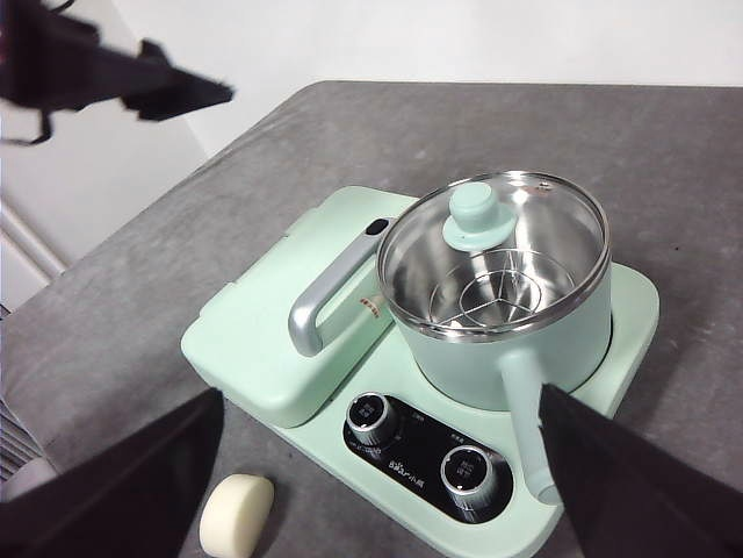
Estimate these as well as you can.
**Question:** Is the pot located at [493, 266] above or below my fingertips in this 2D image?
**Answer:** above

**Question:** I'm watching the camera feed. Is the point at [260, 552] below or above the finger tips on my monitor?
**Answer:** below

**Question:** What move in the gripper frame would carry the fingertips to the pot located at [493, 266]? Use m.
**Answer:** right by 0.08, then down by 0.06, then forward by 0.26

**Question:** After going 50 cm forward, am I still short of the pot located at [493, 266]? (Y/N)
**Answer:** N

